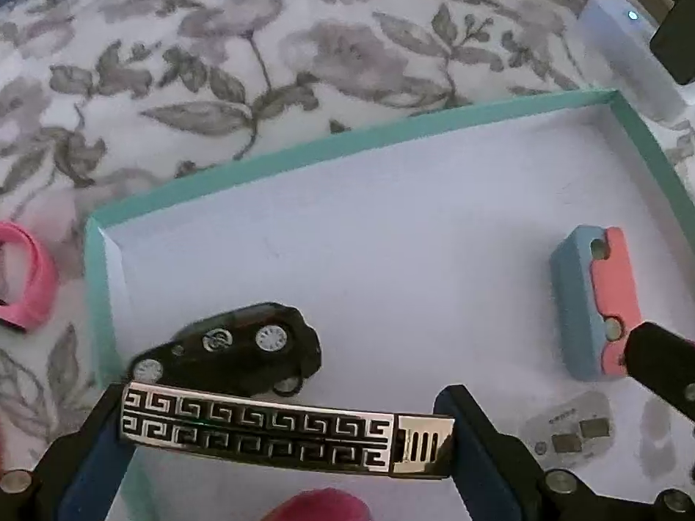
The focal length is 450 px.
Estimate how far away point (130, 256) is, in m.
0.194
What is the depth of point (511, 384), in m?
0.168
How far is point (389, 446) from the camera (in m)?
0.095
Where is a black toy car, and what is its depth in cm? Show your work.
Pixel: (258, 348)
Edges: (151, 349), (320, 349)
Size in the image = 320 - 151 = 169 px
Actual size: about 5.9 cm
Depth = focal length * actual size / size in the image = 450 * 5.9 / 169 = 15.7 cm
